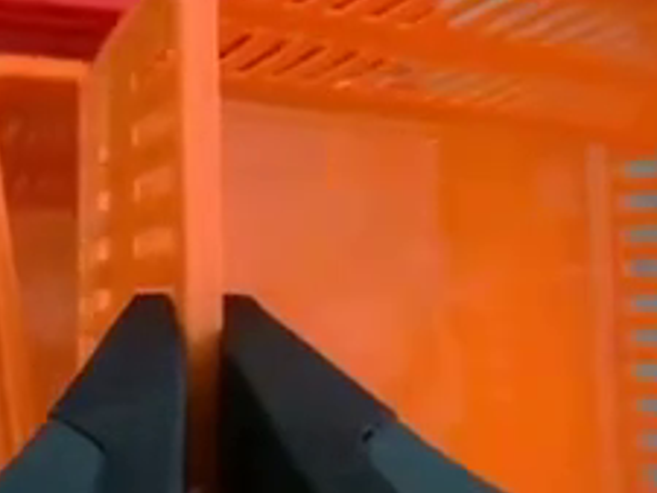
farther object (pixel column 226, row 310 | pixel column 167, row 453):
pixel column 226, row 310
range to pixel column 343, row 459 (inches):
3
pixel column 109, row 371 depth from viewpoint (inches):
3
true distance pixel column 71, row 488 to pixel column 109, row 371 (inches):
1
